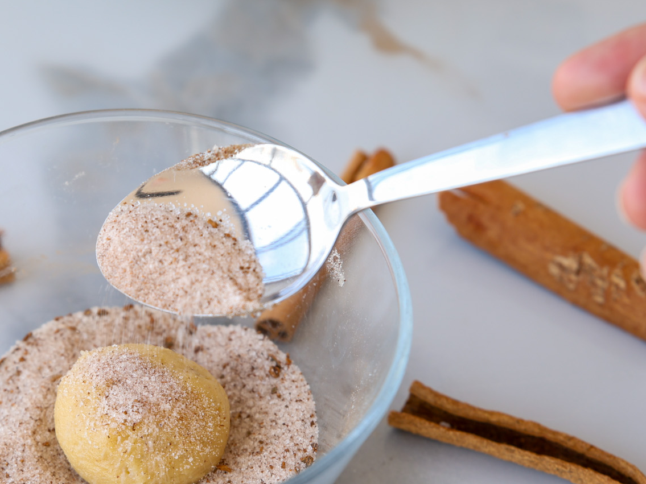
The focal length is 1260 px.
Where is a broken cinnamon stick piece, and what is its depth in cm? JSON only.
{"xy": [537, 453], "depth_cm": 27.5}
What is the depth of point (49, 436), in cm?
27.4
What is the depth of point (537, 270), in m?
0.307
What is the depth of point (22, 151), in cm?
28.5
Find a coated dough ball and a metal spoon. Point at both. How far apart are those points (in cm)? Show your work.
Coated dough ball: at (140, 420), depth ~ 25.4 cm
Metal spoon: at (324, 202), depth ~ 26.1 cm
Difference in the image plane ~ 5.8 cm
Depth difference = 26.1 - 25.4 = 0.7 cm
Straight-line distance = sqrt(difference in the image plane**2 + depth difference**2) = sqrt(5.8**2 + 0.7**2) = 5.8 cm
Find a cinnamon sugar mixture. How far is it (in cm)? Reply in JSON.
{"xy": [52, 351], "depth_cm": 28.8}
